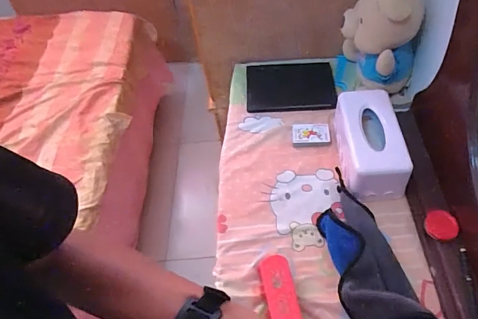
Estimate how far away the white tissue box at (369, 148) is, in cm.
84.9
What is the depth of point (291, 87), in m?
1.03
